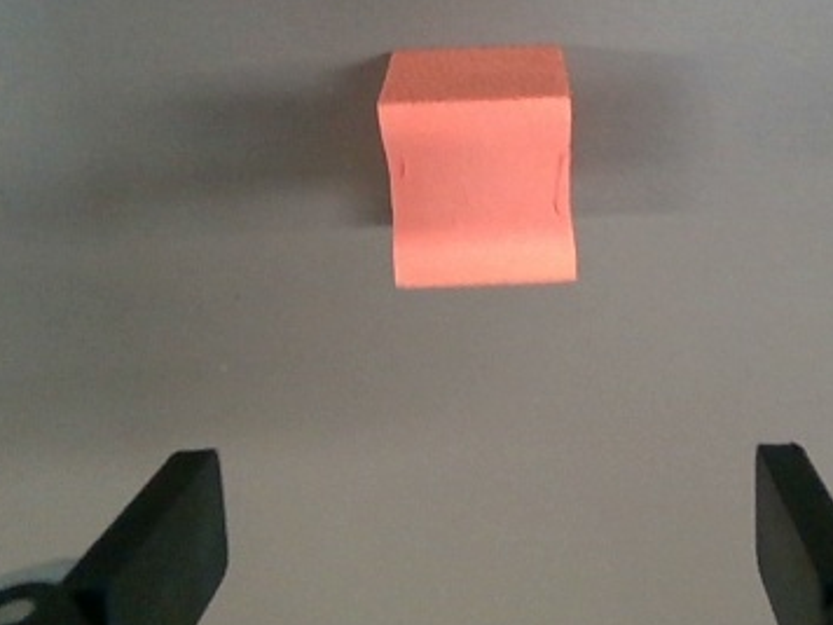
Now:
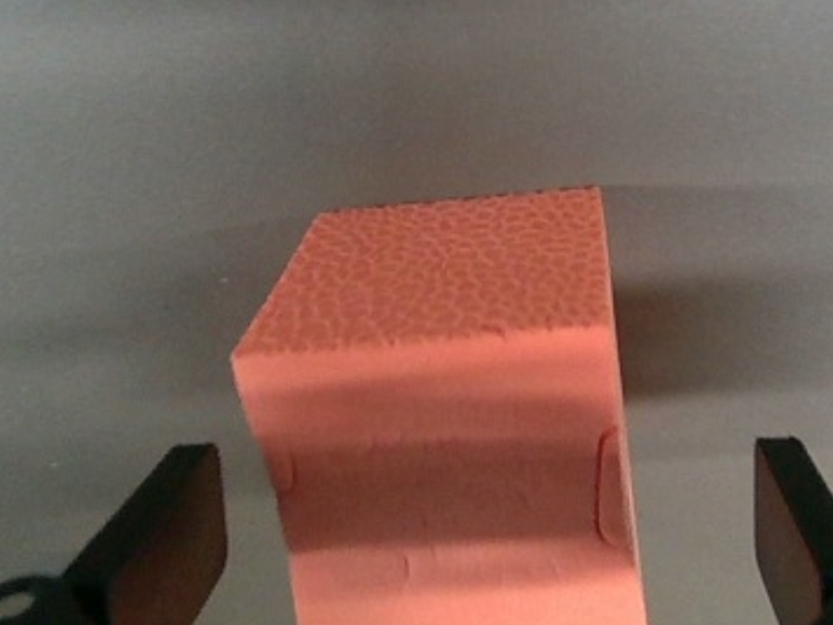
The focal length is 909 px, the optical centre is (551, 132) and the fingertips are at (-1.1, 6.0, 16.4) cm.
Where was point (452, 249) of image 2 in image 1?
[481, 68]
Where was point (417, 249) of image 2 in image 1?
[461, 68]
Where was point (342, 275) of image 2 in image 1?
[422, 77]
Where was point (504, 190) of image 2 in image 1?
[502, 44]
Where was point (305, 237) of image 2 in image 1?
[389, 62]
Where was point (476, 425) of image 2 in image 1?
[497, 143]
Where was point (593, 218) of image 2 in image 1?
[557, 59]
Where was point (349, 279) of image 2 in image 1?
[427, 79]
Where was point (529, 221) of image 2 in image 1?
[521, 58]
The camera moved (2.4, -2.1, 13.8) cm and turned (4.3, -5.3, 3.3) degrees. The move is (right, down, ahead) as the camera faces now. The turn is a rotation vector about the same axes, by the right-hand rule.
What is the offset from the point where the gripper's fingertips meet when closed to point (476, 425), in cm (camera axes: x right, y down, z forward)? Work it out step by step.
Same point in image 1: (497, 143)
Lens distortion: small
Without the rotation = (497, 143) rotated by (-4.3, 5.3, -3.3) degrees = (584, 212)
Disparity in y = 212 - 425 = -213 px
Pixels from centre = 212 - 132 = 80 px
Depth = (focal length * move down - pixels from centre * move ahead) / disparity = (909 * (-2.1) - 80 * 13.8) / (-213) = (-1908.9 - 1104) / (-213) = -3012.9 / (-213) = 14.1 cm
Right of the camera = (x - centre x) * depth / focal length = (476 - 551) * 14.1 / 909 = -1.2 cm
Down from the camera = (y - centre y) * depth / focal length = (425 - 132) * 14.1 / 909 = 4.5 cm
From the fingertips = (right, down, depth) - fingertips = (-1.2, 4.5, 14.1) - (-1.1, 6.0, 16.4) = (-0.1, -1.5, -2.3) cm
Would the fingertips close on that exact spot? maybe
